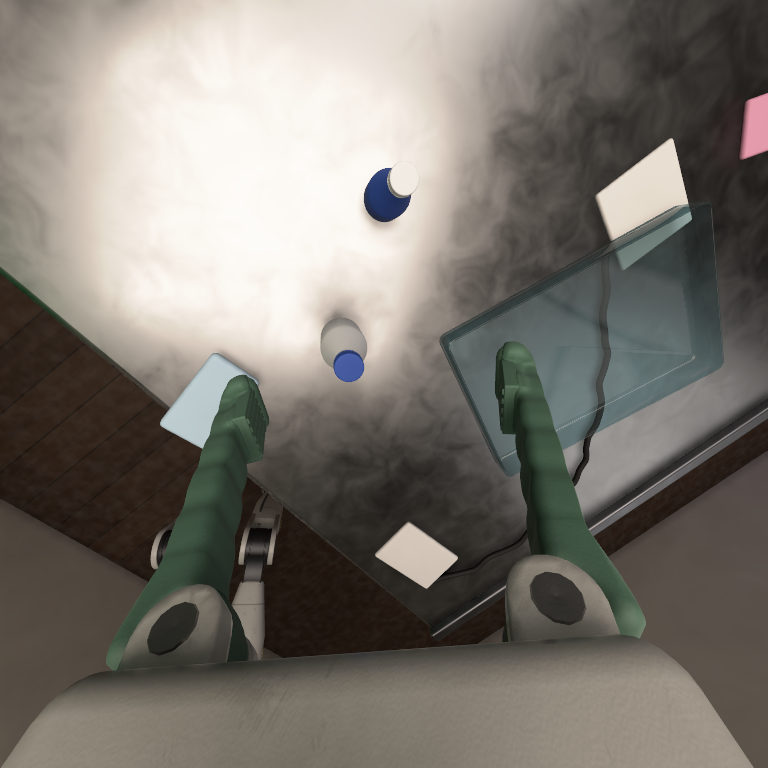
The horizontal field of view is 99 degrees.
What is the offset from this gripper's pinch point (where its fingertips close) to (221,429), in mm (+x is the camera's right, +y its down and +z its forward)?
(-65, 19, -40)

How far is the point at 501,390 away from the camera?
14.3cm

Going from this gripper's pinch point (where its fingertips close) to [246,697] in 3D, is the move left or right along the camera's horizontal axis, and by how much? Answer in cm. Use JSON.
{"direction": "left", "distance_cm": 1.6}

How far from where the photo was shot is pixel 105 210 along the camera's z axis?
1.152 feet

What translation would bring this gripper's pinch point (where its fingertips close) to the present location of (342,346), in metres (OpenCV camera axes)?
(-0.040, -0.040, 0.164)

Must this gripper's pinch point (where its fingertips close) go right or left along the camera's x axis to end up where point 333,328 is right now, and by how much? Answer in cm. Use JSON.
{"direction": "left", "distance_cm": 5.5}

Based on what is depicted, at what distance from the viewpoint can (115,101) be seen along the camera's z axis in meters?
0.323

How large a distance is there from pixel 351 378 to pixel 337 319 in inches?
5.06

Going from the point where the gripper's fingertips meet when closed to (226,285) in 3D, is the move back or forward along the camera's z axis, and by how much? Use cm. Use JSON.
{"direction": "forward", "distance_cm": 22.1}

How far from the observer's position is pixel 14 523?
1.219m

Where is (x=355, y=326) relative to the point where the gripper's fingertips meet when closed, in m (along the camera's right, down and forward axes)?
(-0.031, -0.071, 0.220)

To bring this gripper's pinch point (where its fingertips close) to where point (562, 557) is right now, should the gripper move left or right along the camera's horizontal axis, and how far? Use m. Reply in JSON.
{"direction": "right", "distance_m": 0.043}

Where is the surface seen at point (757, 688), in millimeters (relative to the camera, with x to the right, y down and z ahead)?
(1582, 1290, 1369)

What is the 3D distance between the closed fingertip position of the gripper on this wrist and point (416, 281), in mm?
298

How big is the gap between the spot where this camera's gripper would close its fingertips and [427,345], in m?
0.307

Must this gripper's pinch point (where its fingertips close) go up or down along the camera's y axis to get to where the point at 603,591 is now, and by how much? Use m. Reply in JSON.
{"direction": "down", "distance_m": 0.041}

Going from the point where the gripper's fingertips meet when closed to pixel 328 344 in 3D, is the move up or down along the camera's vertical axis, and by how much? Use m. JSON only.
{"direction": "up", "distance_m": 0.044}

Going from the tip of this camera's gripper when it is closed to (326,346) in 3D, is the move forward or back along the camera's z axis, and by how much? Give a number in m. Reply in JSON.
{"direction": "forward", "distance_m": 0.186}

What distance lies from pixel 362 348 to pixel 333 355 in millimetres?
37

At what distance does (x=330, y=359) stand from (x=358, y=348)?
0.033m
